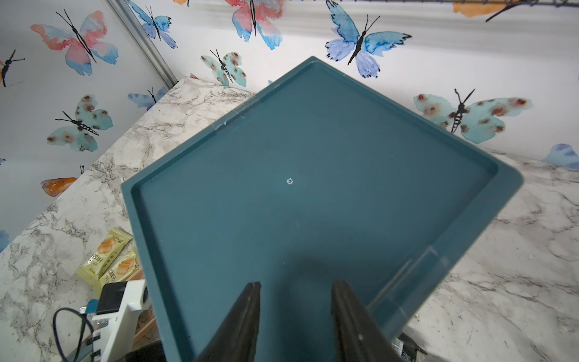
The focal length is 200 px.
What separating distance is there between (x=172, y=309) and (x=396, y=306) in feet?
0.41

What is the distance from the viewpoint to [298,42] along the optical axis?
0.41 meters

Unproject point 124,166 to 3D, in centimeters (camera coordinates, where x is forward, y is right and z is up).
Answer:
(50.2, -41.5, 3.1)

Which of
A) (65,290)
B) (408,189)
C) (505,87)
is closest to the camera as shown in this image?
(408,189)

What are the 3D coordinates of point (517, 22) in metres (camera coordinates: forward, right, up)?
(0.246, 0.277, 0.180)

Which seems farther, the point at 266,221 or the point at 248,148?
the point at 248,148

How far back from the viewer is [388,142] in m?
0.15

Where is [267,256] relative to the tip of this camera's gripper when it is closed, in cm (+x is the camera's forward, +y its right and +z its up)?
(3.2, -1.5, 0.6)

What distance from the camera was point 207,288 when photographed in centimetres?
12.3

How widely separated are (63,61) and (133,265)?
1.633 ft

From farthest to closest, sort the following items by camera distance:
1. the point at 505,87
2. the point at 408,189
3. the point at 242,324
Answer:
the point at 505,87 → the point at 408,189 → the point at 242,324

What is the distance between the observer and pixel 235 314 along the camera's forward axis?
0.246ft

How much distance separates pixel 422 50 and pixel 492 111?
0.15 metres

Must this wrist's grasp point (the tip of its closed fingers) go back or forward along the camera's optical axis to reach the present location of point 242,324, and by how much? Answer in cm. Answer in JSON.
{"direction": "back", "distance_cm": 2.2}

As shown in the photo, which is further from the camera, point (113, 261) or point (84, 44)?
point (84, 44)

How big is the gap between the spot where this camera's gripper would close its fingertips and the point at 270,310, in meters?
0.03

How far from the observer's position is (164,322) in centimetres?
11.3

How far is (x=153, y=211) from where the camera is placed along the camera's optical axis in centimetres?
15.3

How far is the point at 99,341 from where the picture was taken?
230 mm

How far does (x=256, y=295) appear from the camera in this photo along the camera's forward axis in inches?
3.52

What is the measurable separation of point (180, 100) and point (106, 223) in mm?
360

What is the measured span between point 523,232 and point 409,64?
292 millimetres

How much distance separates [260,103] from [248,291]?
154 mm

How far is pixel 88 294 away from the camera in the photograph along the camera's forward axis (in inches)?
14.11

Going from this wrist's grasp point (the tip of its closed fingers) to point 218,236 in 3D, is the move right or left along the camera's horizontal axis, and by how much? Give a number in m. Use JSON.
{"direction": "left", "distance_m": 0.050}

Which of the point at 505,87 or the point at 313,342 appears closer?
the point at 313,342

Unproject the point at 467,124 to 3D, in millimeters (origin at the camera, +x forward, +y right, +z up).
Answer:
(359, 313, 92)
